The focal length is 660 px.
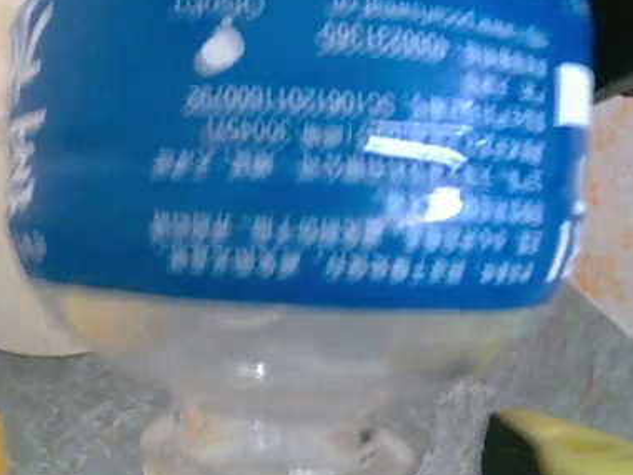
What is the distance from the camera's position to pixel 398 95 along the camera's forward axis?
7.1 cm

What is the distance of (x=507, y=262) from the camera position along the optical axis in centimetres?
8.0

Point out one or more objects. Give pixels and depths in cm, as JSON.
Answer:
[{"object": "bottle", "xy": [300, 74], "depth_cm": 7.0}]

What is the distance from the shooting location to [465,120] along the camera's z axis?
7.5 cm

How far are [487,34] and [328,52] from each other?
0.73 inches

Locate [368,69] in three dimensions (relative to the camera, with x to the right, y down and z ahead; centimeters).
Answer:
(0.5, -1.8, 7.0)

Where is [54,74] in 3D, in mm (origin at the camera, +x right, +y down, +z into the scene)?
(-33, -21, 78)

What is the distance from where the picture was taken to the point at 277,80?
71 mm

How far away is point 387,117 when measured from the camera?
72 millimetres

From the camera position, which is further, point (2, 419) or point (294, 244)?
point (2, 419)

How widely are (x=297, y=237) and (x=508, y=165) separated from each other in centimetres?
2.6

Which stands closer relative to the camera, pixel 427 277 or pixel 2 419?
pixel 427 277

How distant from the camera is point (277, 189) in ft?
0.234

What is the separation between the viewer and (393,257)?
0.074 metres

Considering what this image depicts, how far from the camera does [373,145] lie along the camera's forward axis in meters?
0.072

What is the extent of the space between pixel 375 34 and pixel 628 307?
0.653m

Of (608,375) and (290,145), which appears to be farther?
(608,375)
